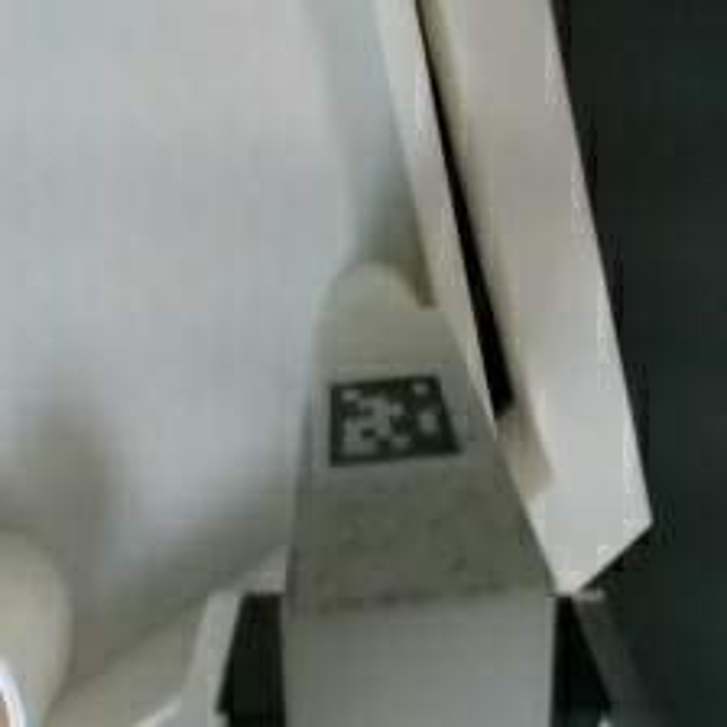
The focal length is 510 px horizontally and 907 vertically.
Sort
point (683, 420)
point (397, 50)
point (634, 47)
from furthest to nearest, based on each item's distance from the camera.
point (683, 420) > point (634, 47) > point (397, 50)

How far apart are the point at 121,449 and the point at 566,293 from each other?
109 mm

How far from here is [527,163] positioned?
113mm

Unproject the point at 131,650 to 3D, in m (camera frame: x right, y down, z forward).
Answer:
(-0.061, 0.043, 0.133)

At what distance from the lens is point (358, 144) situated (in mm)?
135

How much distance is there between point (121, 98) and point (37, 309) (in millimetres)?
37

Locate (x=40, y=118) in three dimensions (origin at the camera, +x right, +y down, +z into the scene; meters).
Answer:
(-0.082, -0.034, 0.129)

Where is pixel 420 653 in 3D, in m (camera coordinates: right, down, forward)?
(0.006, 0.020, 0.063)

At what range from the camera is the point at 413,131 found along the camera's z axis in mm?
119

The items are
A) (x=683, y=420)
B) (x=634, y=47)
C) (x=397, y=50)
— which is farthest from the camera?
(x=683, y=420)

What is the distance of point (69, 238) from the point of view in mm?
129

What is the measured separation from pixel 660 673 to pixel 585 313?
0.098m

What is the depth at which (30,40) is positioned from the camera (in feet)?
0.412

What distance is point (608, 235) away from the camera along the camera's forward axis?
0.146 m

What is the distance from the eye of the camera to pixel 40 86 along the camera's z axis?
0.418 ft

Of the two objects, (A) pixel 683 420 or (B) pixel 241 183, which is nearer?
(B) pixel 241 183

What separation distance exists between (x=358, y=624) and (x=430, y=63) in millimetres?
79

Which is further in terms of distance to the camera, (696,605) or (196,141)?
(696,605)

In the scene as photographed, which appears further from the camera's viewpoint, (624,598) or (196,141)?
(624,598)

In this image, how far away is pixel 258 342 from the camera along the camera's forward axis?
14.1 centimetres

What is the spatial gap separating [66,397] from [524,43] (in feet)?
0.378

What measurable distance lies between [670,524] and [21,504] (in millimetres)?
188

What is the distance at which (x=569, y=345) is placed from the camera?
0.121 meters
